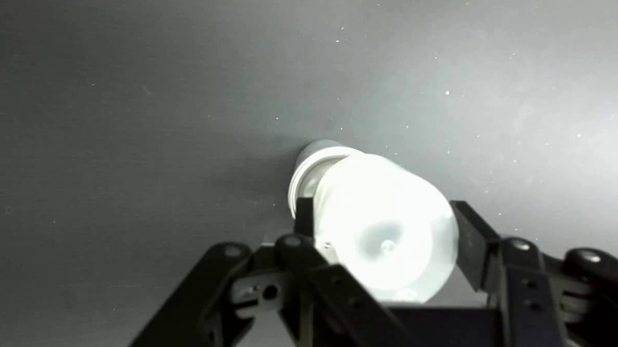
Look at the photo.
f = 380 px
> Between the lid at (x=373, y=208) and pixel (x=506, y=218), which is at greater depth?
Pixel (x=506, y=218)
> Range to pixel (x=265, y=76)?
Roughly 379 mm
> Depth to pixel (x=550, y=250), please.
Roughly 406 mm
